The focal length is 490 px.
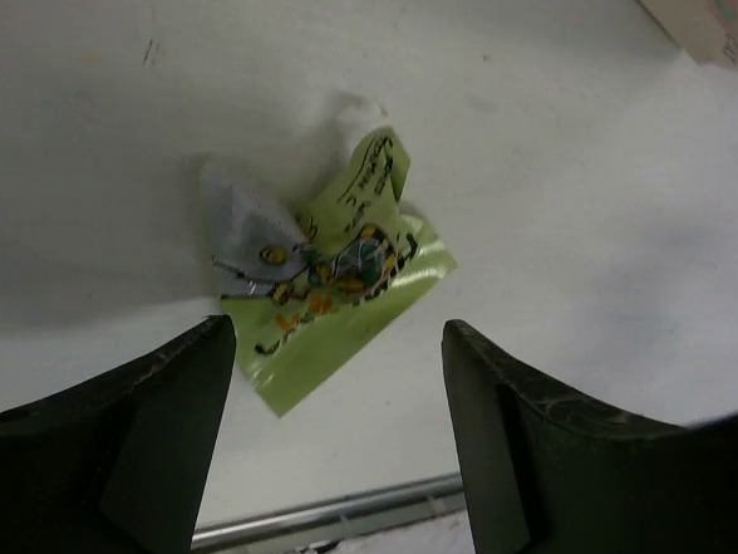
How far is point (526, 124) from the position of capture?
0.586ft

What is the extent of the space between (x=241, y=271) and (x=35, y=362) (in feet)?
0.23

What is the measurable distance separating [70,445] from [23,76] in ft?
0.29

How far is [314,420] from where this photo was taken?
8.64 inches

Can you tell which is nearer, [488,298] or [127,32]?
[127,32]

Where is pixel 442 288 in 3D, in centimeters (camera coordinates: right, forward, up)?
(3.1, 20.8, -0.5)

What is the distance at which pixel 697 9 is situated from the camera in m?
0.14

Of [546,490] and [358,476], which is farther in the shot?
[358,476]

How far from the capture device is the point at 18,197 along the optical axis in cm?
12.1

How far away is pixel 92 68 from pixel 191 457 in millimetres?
94

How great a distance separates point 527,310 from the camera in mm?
243

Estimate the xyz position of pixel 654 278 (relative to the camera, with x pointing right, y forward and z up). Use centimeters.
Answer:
(15.9, 27.8, -0.1)

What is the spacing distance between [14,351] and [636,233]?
0.865ft

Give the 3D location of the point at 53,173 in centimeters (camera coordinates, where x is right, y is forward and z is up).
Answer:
(-8.0, 12.1, 2.6)

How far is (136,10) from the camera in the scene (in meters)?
0.11

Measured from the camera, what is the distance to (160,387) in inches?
3.72

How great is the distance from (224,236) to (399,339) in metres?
0.10

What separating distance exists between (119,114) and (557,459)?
122 mm

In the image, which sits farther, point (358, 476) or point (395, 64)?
point (358, 476)

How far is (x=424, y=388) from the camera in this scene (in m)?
0.24

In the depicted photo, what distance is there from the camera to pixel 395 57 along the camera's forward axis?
143 mm

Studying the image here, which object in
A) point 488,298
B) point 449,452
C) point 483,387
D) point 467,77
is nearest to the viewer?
point 483,387

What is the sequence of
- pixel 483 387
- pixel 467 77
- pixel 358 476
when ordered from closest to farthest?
1. pixel 483 387
2. pixel 467 77
3. pixel 358 476
